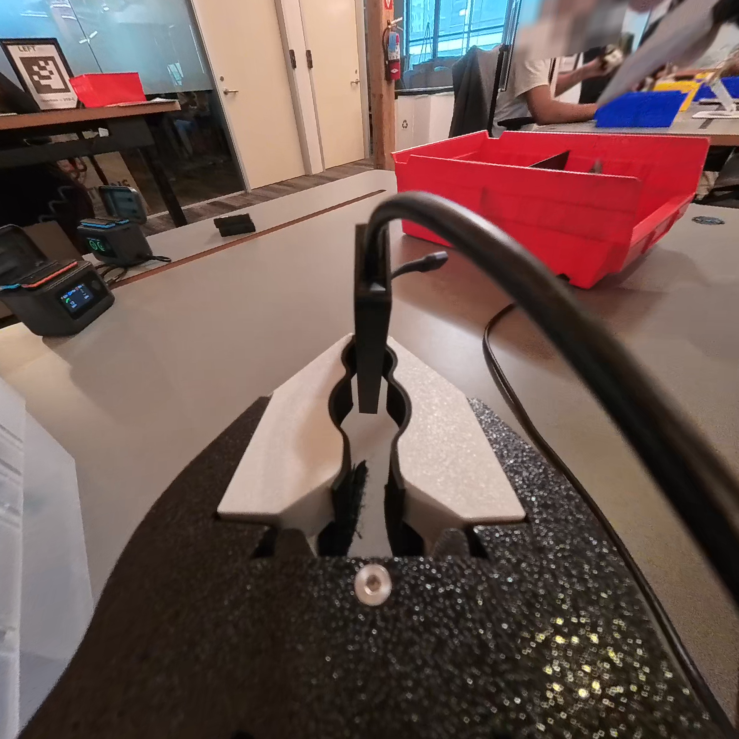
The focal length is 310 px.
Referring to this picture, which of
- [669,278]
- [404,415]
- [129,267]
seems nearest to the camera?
[404,415]

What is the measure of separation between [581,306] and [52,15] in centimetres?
416.6

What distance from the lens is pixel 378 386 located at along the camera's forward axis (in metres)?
0.128

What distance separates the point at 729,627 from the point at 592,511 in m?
0.056

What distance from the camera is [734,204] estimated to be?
87.98 inches

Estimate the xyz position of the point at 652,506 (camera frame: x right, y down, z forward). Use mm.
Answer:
(148, 71, 162)

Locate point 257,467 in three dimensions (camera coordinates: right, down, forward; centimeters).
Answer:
(-2.6, 2.3, 7.3)

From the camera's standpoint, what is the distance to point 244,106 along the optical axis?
3.394 metres

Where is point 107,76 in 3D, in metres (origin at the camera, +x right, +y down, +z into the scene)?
(-1.118, -1.248, 1.322)

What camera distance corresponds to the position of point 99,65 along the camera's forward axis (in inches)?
100.17

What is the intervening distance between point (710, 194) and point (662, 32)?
3.310 meters

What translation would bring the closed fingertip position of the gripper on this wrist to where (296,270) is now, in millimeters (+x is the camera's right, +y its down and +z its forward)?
(-95, -114, 250)

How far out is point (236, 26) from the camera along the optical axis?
10.047 feet

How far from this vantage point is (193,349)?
28.9 cm

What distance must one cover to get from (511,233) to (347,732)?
0.393 meters

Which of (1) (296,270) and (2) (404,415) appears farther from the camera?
(1) (296,270)

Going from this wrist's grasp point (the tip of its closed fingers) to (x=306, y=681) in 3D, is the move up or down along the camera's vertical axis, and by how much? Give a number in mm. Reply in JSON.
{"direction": "down", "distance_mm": 56}

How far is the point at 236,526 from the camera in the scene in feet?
0.202

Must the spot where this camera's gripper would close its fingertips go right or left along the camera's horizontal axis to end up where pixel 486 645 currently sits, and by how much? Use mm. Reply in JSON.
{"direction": "right", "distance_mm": 16}

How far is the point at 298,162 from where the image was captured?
13.501 ft

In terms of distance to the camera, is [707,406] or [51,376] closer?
[707,406]

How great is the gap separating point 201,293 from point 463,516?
0.397 metres

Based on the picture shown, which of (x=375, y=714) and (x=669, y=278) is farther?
(x=669, y=278)

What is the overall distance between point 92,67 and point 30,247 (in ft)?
12.222

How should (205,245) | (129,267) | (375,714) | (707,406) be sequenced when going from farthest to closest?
(205,245)
(129,267)
(707,406)
(375,714)

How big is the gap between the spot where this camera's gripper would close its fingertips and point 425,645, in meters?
0.122

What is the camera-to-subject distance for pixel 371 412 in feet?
0.501
